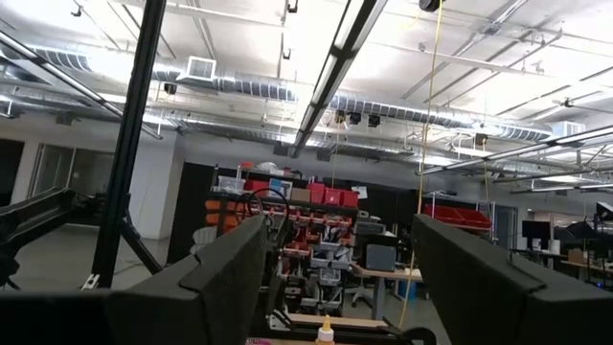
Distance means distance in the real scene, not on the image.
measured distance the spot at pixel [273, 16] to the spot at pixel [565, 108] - 3.57 metres
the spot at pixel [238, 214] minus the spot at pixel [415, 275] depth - 0.38 metres
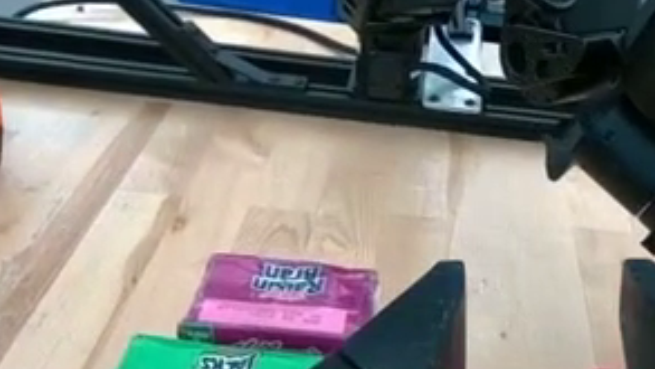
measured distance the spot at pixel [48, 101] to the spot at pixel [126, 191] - 0.14 metres
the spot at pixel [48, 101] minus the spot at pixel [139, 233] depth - 0.13 metres
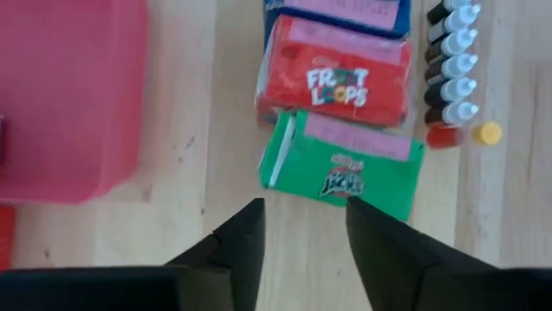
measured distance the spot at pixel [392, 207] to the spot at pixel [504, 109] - 0.22 metres
